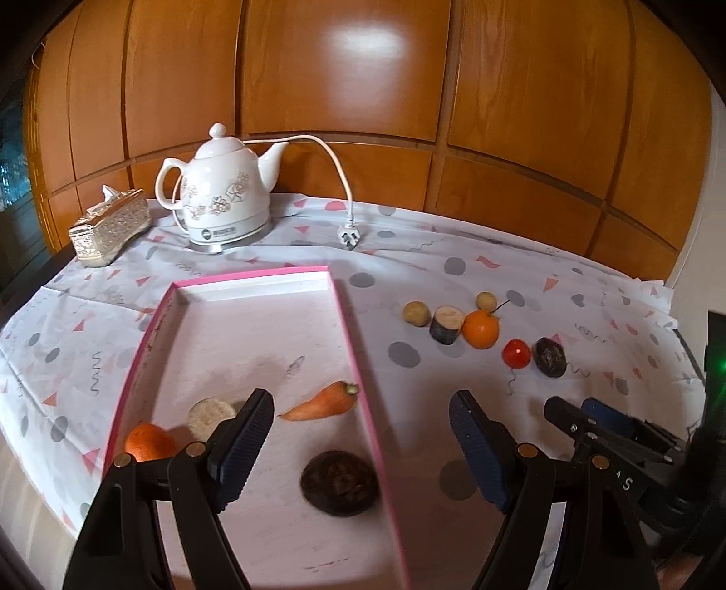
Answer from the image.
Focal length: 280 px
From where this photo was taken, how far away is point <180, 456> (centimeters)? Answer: Maybe 6.4cm.
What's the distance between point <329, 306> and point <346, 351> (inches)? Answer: Roughly 2.5in.
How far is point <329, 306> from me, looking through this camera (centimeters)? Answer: 28.9cm.
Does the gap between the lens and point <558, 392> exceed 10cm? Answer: yes
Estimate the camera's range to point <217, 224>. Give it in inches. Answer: I'd say 14.0in.
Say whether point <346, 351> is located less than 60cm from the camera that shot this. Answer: yes
